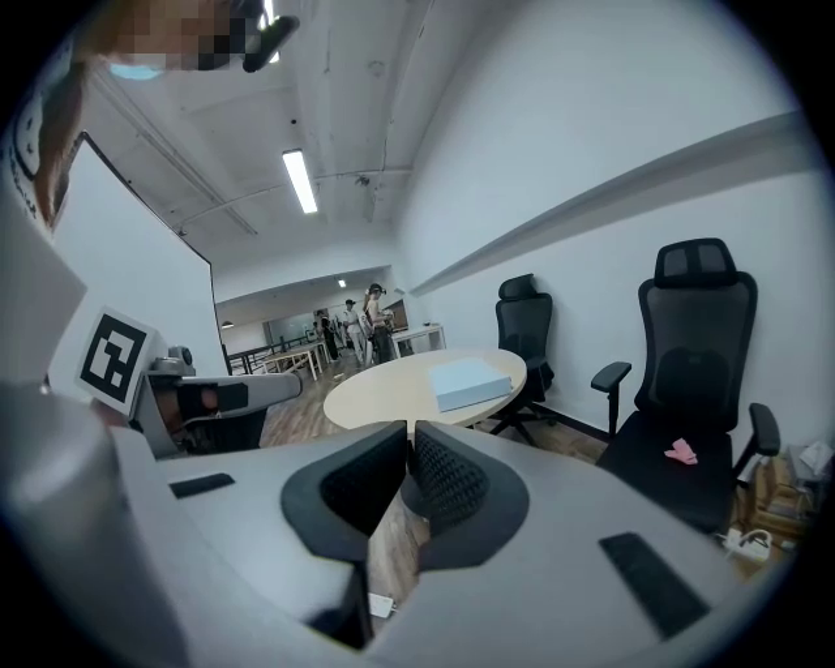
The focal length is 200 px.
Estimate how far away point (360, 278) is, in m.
5.247
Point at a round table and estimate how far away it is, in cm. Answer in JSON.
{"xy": [379, 395], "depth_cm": 81.3}
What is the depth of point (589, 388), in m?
0.969
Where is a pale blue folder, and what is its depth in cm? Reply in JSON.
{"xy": [467, 382], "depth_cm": 61.4}
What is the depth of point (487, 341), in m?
2.013
